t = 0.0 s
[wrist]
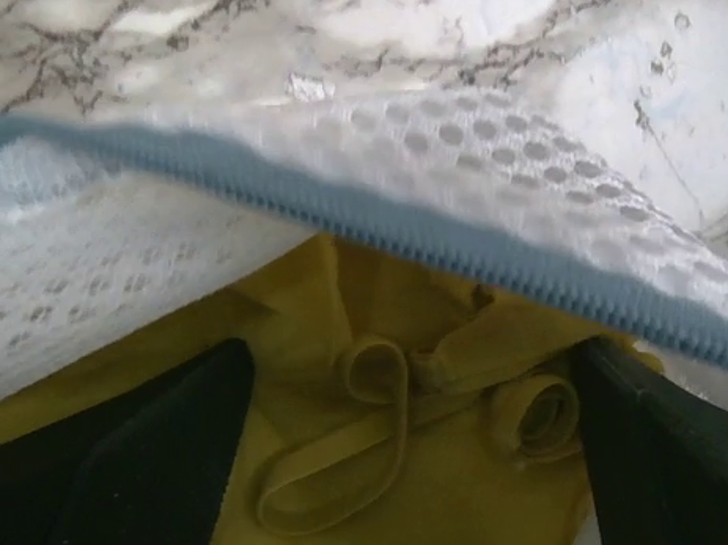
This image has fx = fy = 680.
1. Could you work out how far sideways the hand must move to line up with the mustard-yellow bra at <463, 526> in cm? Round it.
right: 1
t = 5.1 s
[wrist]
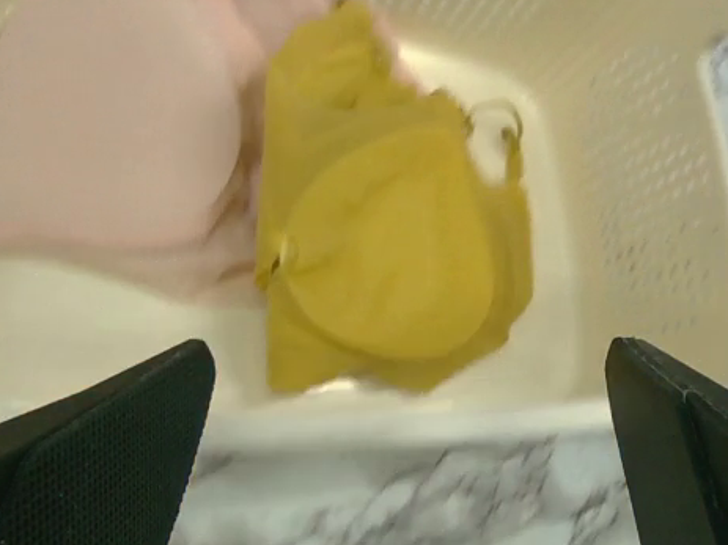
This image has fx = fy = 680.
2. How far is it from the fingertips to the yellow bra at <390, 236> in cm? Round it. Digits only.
19
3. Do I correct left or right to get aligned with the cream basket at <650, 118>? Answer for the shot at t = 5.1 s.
right
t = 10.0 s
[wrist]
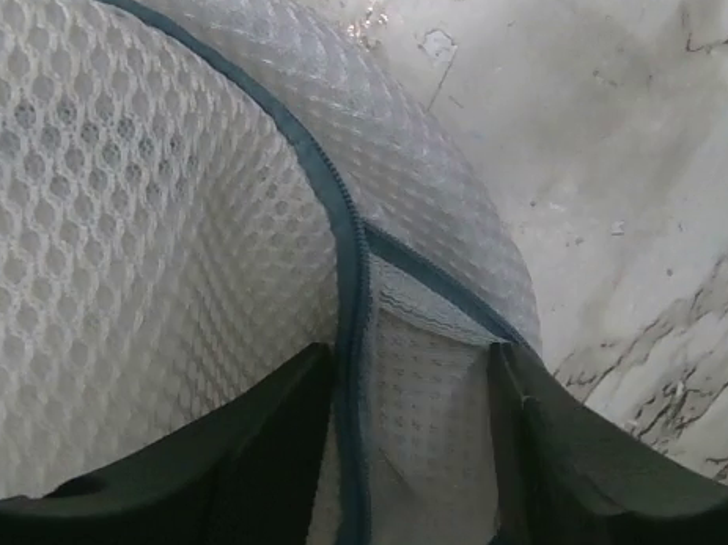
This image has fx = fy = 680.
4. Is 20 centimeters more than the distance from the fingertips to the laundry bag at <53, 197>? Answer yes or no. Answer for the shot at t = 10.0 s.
yes
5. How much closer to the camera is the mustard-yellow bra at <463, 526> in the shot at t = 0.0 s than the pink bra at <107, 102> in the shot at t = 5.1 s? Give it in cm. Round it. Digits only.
17
